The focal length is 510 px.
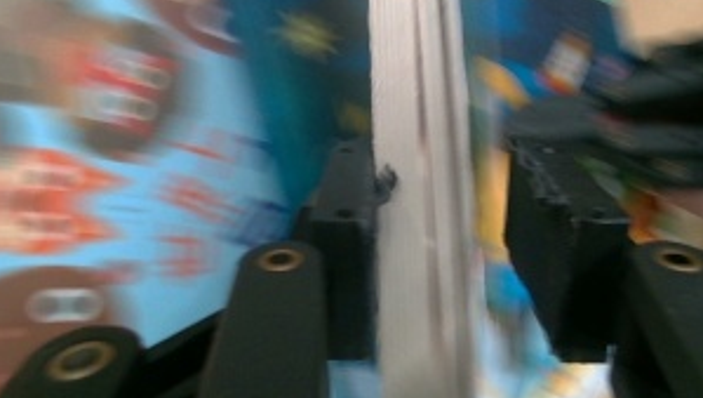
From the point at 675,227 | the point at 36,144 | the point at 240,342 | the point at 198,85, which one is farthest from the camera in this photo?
the point at 675,227

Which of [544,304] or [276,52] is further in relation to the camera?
[276,52]

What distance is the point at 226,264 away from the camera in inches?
6.81

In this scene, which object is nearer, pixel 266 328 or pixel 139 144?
pixel 266 328

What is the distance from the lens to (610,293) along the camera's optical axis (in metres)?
0.077

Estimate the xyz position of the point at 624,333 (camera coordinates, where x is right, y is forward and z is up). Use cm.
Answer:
(4.0, 7.3, -2.0)

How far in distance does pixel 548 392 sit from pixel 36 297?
7.94 inches

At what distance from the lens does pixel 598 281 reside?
0.251 feet

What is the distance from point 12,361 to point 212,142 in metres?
0.081

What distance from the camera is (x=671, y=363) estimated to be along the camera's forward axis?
0.058m

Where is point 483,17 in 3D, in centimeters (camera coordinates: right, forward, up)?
(5.8, 21.9, 8.0)

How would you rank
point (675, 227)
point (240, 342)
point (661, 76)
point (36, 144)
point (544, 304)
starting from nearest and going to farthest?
point (240, 342) < point (544, 304) < point (36, 144) < point (661, 76) < point (675, 227)

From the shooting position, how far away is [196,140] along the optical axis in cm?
17.0

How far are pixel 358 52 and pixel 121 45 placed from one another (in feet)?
0.259

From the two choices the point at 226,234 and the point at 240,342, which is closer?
the point at 240,342

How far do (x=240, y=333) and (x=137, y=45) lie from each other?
0.132 meters

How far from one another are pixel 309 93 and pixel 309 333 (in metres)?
0.131

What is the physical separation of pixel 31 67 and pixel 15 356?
0.262 ft

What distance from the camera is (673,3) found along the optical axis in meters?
0.341

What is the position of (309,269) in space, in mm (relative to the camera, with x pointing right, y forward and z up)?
(-6, 71, -10)

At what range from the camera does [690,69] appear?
7.56 inches

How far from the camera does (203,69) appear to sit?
0.562 ft

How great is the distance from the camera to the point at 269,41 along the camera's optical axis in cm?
17.4
